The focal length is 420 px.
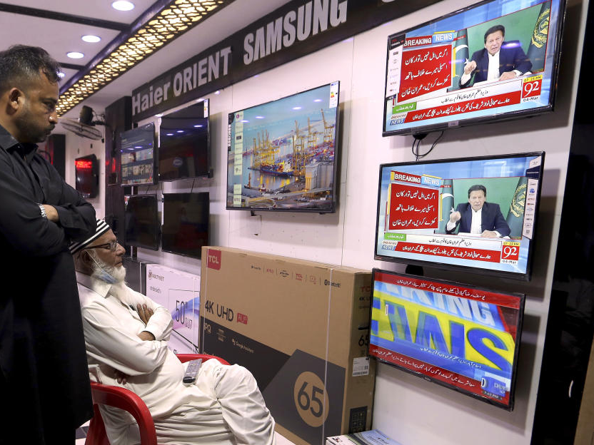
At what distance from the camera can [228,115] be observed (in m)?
3.49

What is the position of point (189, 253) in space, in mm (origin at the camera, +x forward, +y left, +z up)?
(3821, 962, -279)

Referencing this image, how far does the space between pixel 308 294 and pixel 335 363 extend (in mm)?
396

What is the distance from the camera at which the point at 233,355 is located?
2.98 meters

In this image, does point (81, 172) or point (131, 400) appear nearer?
point (131, 400)

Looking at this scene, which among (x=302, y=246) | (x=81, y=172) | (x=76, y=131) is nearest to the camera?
(x=302, y=246)

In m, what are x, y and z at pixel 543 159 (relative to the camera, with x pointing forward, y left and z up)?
(1.43, -0.85, 0.22)

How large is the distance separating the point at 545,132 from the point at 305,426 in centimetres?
190

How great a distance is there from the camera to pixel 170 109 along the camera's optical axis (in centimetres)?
447

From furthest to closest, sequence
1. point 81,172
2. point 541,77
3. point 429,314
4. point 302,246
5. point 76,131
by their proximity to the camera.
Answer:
1. point 81,172
2. point 76,131
3. point 302,246
4. point 429,314
5. point 541,77

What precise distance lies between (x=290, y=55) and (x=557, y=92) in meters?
1.79

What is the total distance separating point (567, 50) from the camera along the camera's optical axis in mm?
1483

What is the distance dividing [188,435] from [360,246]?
4.07 ft

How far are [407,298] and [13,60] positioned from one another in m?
1.71

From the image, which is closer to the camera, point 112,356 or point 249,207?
point 112,356

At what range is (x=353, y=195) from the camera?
2.39m

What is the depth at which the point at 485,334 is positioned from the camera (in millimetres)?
1612

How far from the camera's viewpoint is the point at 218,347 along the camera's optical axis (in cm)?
316

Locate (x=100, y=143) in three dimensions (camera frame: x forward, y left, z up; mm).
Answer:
(6622, 3040, 1220)

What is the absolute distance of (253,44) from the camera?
10.6ft

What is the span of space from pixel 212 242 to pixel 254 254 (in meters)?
1.07

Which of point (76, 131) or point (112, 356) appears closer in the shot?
point (112, 356)

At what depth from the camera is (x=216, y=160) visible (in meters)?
3.72
